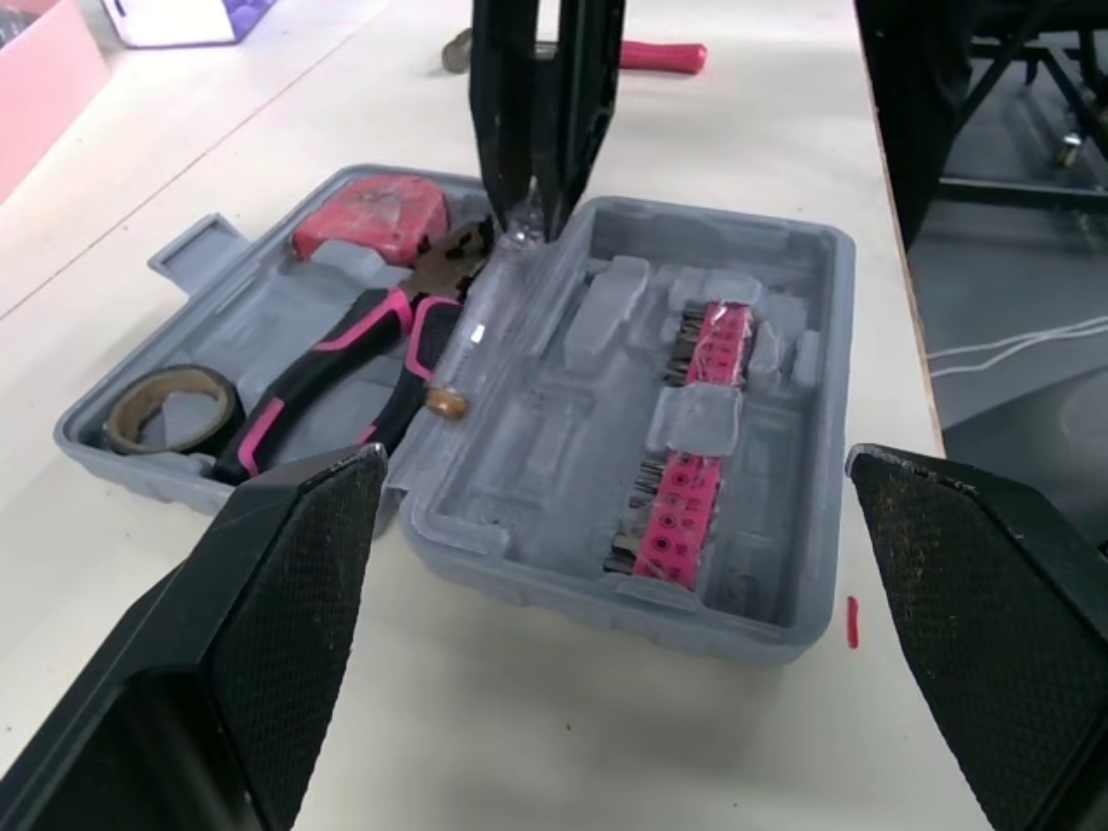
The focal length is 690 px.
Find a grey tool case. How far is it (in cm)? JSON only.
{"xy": [554, 433], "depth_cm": 22.6}
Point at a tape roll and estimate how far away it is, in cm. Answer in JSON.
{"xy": [127, 423], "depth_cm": 23.0}
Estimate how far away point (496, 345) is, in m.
0.23
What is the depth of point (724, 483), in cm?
20.9
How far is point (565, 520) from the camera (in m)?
0.20
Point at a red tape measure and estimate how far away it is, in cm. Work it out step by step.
Location: (367, 219)
Edge pixels: (310, 214), (449, 223)
Size in pixels = sqrt((449 - 310)^2 + (223 - 214)^2) = 139 px
True size ≈ 6.3 cm
Distance = focal length * true size / size in pixels = 690 * 6.3 / 139 = 31.3 cm
